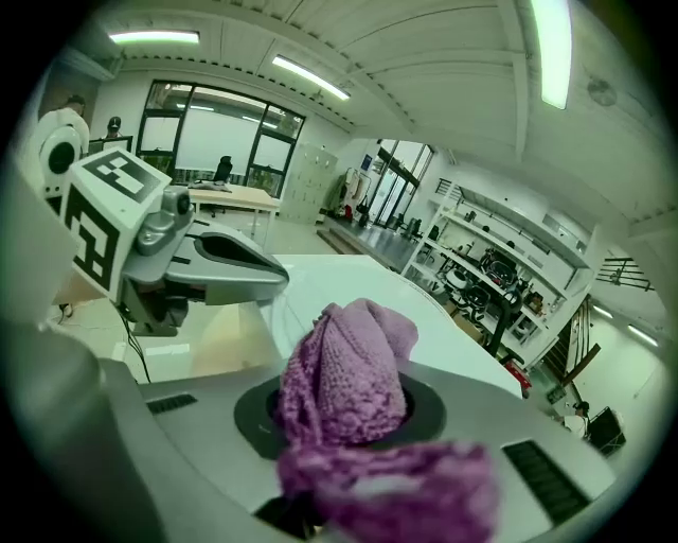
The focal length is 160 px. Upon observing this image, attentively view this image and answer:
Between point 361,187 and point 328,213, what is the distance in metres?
1.24

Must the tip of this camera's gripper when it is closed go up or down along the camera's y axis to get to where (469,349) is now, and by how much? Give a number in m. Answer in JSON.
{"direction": "down", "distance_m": 0.080}

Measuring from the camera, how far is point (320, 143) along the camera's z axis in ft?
10.87

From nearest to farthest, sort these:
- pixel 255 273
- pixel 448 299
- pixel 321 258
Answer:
pixel 255 273 → pixel 321 258 → pixel 448 299

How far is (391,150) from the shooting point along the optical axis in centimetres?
450.6

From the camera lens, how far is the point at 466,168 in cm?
508.6

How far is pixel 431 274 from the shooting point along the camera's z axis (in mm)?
1981

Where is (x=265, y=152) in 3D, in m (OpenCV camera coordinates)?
(-1.793, -2.792, 2.967)

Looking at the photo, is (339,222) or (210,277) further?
(339,222)

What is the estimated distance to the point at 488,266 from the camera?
1.58 metres

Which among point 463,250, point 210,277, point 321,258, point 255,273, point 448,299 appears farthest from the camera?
point 463,250

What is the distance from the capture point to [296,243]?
111.10 inches

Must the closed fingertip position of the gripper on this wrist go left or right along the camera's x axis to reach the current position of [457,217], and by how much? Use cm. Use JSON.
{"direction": "right", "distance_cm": 140.6}

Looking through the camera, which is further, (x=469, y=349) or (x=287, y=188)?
(x=287, y=188)

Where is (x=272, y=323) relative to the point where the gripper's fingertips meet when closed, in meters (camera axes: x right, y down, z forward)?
(-0.056, -0.007, 0.028)

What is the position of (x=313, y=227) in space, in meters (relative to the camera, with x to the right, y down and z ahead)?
(-0.767, -1.166, 3.974)

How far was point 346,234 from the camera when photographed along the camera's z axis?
3749 mm

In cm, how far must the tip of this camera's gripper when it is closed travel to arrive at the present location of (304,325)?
5.4

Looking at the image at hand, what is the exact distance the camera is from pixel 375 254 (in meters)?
3.36

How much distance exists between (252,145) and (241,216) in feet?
5.48

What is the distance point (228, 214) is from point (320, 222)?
2477 mm

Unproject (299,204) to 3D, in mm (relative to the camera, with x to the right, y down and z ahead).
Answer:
(-1056, -1664, 3620)

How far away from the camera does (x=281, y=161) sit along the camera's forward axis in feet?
10.84

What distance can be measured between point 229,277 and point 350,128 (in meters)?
4.87

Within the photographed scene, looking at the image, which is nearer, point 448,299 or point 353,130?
point 448,299

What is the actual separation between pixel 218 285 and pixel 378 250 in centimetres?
369.9

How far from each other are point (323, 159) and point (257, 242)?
2468 mm
